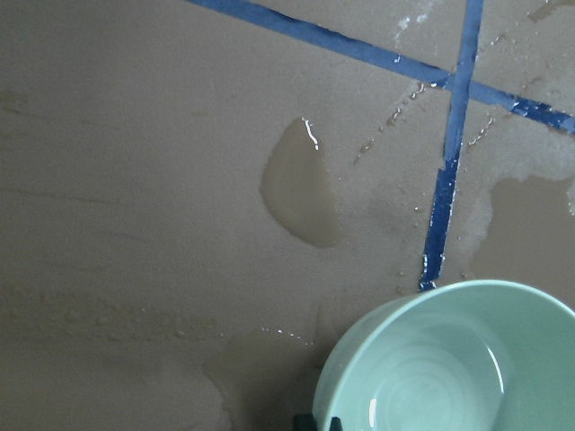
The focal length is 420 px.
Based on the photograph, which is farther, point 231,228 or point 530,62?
point 530,62

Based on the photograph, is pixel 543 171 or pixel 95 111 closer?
pixel 95 111

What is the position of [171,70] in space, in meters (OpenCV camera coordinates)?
(-0.051, -0.064, 0.181)

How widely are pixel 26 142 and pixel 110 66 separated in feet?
0.15

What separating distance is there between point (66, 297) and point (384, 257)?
13.8 centimetres

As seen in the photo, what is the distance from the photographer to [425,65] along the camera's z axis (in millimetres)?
210

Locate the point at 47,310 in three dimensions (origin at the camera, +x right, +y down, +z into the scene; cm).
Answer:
(-9.4, 3.6, 16.3)

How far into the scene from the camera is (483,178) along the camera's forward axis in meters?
0.21

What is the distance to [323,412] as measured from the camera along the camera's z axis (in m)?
0.15

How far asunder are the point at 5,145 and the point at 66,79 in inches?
1.41

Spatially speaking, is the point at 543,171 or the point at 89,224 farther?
the point at 543,171

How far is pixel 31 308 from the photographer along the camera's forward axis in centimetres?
16.2

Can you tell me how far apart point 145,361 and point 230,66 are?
0.13m

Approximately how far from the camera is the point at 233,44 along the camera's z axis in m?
0.19

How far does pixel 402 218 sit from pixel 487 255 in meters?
0.05

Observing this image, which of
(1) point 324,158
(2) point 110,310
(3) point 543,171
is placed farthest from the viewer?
(3) point 543,171

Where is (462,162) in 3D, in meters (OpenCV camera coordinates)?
(0.088, -0.028, 0.211)

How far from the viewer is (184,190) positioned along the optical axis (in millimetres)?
179

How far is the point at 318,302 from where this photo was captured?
188 millimetres

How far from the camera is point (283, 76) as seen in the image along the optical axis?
0.19 meters

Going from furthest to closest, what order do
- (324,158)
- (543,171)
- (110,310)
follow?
(543,171) → (324,158) → (110,310)

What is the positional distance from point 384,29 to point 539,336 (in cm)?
15.9

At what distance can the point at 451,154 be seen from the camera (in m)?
0.21
